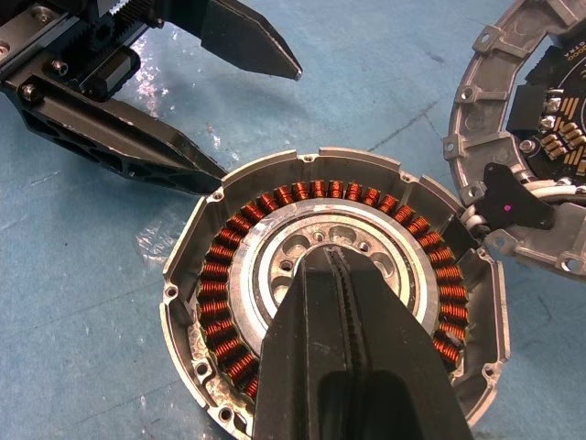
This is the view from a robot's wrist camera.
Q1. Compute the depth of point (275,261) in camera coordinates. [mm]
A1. approx. 112 mm

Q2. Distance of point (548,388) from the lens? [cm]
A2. approx. 11.4 cm

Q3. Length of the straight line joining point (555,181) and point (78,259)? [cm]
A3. approx. 16.2 cm

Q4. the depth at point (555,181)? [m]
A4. approx. 0.098 m

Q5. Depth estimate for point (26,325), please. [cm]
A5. approx. 12.4 cm

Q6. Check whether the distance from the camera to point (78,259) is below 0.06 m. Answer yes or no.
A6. no

